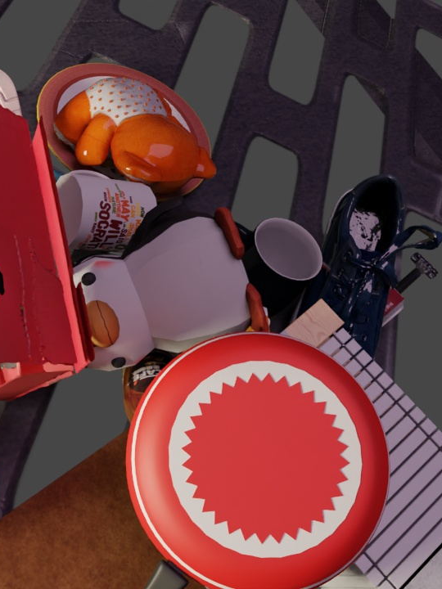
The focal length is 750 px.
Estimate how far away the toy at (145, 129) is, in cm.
87.6
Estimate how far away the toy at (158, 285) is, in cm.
69.6
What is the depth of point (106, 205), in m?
0.751
